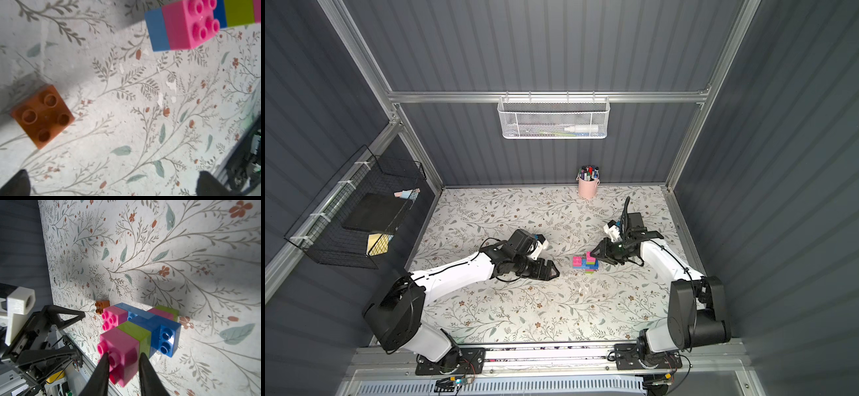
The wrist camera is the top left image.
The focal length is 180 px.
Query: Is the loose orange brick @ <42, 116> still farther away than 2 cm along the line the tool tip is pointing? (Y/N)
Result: Y
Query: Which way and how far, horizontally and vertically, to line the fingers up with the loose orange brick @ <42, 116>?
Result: Pointing the fingers straight at the loose orange brick @ <42, 116> calls for a shift of 5.4 cm to the left and 0.9 cm up.
